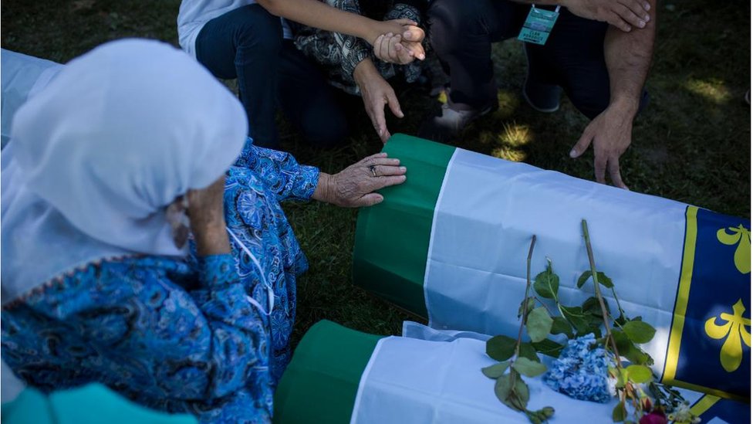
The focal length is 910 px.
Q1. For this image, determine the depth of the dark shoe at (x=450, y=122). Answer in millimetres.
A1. 1892

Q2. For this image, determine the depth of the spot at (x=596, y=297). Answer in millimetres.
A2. 1359

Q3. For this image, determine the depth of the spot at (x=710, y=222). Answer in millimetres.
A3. 1384

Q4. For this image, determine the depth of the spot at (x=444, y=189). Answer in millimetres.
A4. 1469

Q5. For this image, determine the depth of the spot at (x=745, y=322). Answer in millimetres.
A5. 1320

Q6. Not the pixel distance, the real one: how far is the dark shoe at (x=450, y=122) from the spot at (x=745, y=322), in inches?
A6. 30.4

